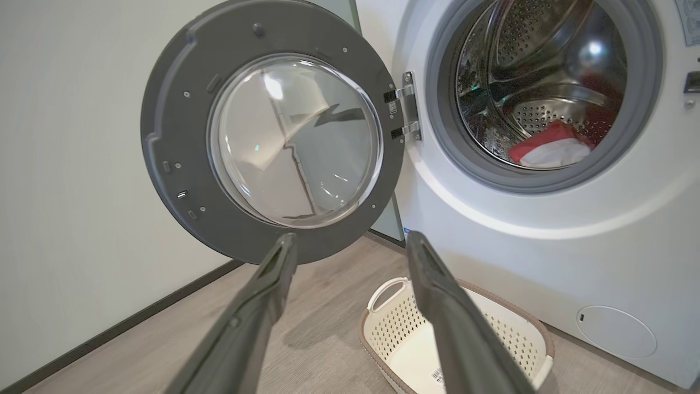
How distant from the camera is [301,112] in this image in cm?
44.6

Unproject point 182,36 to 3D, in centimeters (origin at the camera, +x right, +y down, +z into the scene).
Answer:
(-22.6, -21.4, 35.1)

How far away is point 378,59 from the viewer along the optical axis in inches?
18.83

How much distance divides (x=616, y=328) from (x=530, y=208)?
23.8 centimetres

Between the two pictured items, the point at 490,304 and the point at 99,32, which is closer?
the point at 490,304

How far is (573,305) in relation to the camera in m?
0.464

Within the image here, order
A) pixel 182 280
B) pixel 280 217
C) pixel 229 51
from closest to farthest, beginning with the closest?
pixel 229 51, pixel 280 217, pixel 182 280

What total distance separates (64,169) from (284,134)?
0.789 metres

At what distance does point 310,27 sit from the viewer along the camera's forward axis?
16.03 inches

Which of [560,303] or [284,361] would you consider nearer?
[560,303]

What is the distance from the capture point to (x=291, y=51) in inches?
15.98

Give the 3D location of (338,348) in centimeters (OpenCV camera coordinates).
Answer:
(-2.7, 36.2, 62.9)

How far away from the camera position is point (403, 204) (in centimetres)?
72.0

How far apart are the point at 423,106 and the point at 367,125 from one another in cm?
13.2

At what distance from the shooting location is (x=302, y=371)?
601 millimetres

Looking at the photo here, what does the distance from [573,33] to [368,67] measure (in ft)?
1.458

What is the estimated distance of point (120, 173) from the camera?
824mm

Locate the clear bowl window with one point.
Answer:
(295, 142)
